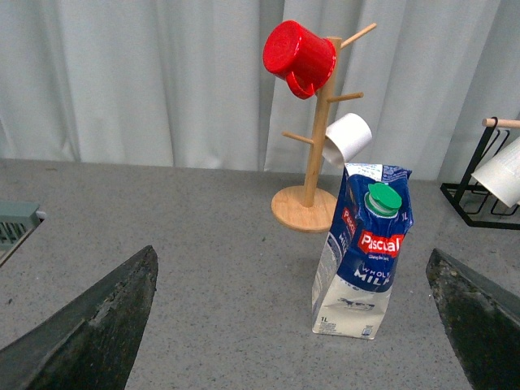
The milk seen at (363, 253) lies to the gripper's right.
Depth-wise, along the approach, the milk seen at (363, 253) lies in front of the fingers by 14.8cm.
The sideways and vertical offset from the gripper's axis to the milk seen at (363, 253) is 8.4cm right and 12.0cm down.
